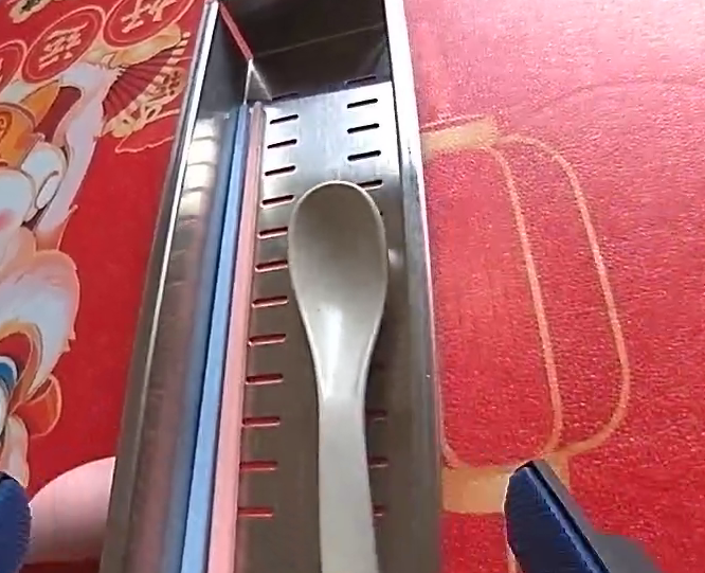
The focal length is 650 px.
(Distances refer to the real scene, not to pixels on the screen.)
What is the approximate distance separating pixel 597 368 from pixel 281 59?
21.6 cm

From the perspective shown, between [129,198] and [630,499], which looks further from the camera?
[129,198]

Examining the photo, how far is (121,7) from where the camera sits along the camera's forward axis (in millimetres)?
406

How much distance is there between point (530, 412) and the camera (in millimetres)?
198

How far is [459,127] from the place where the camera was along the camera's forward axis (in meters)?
0.263

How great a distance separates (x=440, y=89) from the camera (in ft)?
0.911

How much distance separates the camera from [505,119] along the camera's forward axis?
259mm

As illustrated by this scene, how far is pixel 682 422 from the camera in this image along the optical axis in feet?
0.595

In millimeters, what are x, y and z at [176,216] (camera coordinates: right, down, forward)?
(-63, -25, 228)

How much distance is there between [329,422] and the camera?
0.641 ft

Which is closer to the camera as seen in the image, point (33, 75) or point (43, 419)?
point (43, 419)

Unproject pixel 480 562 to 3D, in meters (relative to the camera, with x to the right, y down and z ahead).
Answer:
(0.039, 0.080, 0.178)

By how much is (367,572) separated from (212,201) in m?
0.156

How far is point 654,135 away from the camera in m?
0.235

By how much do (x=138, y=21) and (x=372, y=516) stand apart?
1.142ft

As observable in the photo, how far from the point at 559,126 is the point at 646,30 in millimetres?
76

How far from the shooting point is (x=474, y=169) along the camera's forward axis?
250mm

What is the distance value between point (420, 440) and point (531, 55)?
191mm

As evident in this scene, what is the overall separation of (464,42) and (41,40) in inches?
12.49

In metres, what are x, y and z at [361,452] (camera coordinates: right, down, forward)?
(0.003, 0.049, 0.188)

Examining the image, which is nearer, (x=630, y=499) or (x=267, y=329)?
(x=630, y=499)

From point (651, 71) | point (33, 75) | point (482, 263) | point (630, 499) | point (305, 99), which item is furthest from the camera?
point (33, 75)

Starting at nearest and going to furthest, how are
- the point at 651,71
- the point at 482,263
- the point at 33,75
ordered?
the point at 482,263, the point at 651,71, the point at 33,75
